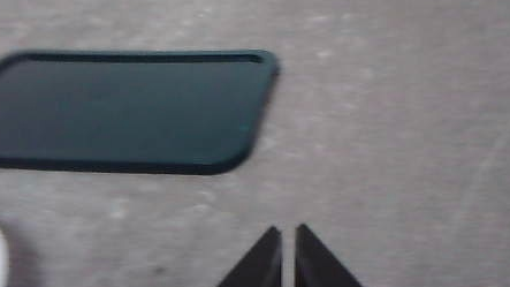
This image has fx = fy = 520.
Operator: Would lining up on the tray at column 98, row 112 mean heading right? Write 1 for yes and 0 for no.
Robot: 0
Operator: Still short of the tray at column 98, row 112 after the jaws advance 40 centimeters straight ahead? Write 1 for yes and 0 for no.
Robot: 0
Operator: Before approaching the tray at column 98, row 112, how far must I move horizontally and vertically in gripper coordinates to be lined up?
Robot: left by 14.5 centimeters, then down by 6.9 centimeters
